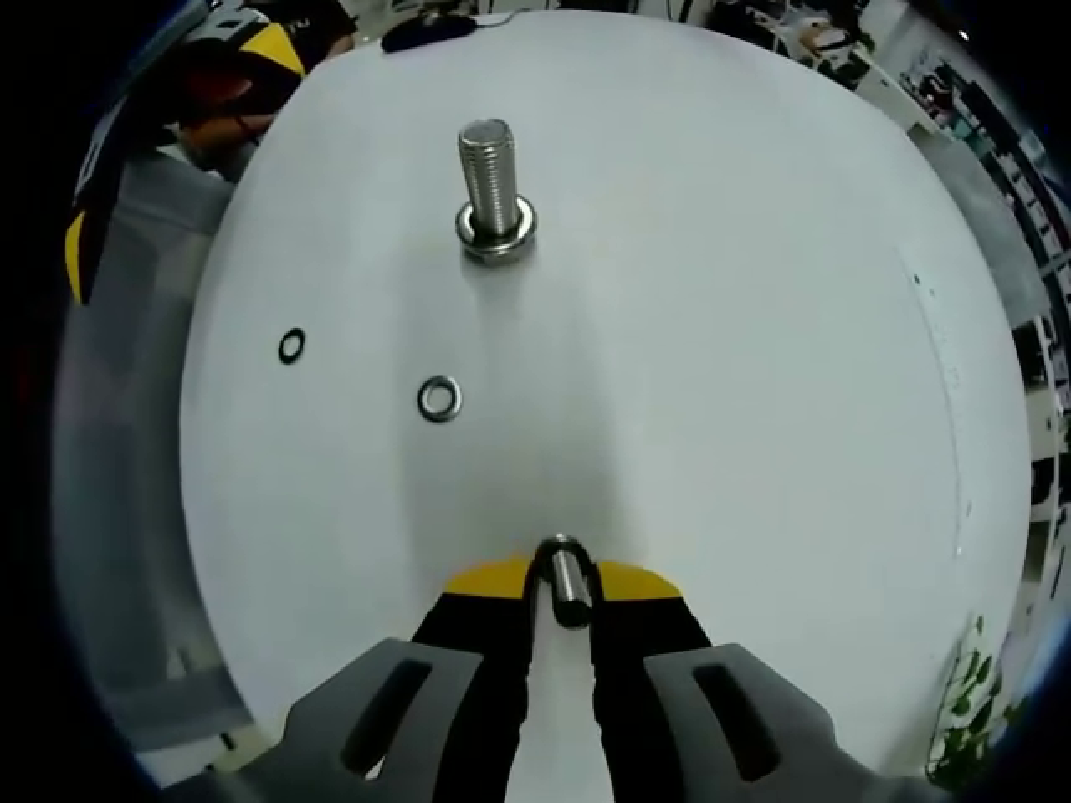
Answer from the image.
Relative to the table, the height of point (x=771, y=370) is 0.0 cm.
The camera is 13.7 cm above the table.
